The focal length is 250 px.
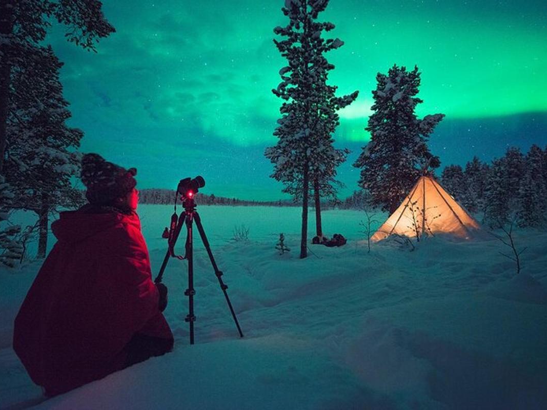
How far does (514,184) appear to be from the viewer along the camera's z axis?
1232 inches

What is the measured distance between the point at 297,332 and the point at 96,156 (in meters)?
3.51

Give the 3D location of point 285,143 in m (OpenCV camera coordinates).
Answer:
(0.57, -2.88, 11.63)

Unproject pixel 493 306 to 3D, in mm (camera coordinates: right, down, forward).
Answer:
(2803, 1286, 3142)

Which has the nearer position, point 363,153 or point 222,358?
point 222,358

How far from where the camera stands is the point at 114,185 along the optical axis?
103 inches

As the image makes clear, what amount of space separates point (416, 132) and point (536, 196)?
56.1ft

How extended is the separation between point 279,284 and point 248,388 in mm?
4869

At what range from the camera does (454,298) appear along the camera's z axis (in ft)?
12.0

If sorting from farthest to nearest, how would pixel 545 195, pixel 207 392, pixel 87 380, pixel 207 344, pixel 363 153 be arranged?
pixel 545 195 → pixel 363 153 → pixel 207 344 → pixel 87 380 → pixel 207 392

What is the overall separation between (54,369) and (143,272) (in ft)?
3.06

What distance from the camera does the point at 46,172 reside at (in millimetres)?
10883

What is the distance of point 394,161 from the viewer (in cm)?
1666

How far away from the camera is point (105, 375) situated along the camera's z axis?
2.14 m

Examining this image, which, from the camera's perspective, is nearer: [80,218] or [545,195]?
[80,218]

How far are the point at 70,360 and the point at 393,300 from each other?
4.80m

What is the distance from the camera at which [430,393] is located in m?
1.91

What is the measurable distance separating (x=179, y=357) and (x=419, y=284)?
5.30m

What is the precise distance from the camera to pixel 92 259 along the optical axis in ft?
7.05

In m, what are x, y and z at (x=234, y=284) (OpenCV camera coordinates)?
(-1.06, 2.15, 6.83)

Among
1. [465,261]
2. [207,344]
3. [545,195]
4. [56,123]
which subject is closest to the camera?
[207,344]

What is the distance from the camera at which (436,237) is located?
412 inches

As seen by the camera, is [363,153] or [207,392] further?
[363,153]
